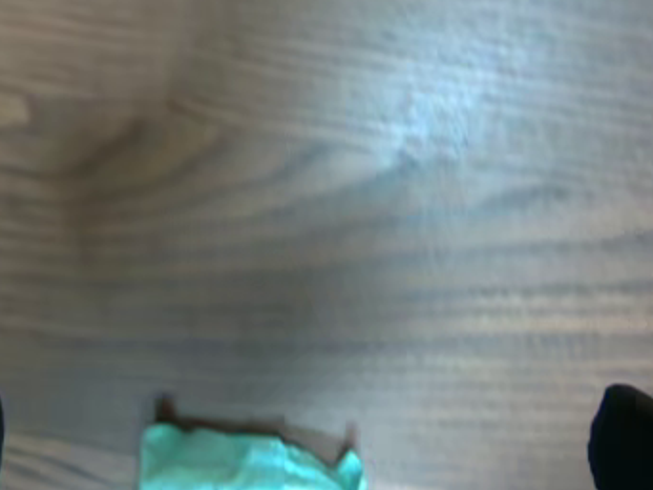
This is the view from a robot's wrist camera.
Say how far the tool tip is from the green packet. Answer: Something like 13.1 centimeters.
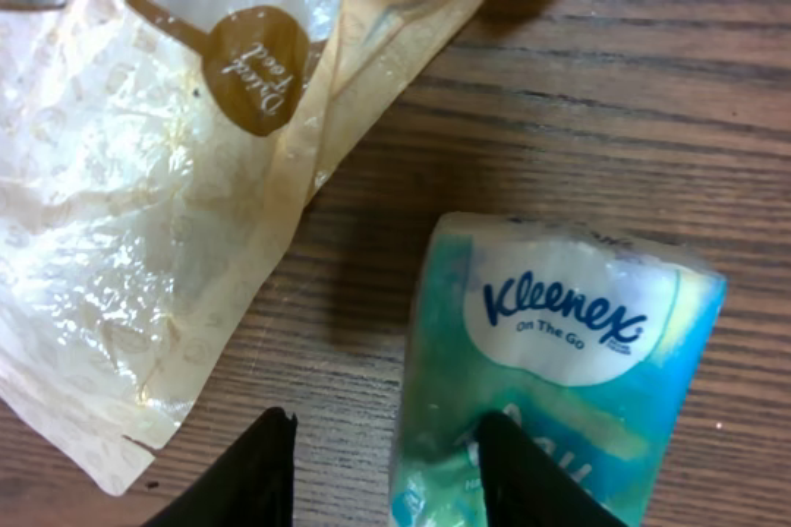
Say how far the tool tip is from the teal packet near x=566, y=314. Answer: Something like 4.1 centimeters.
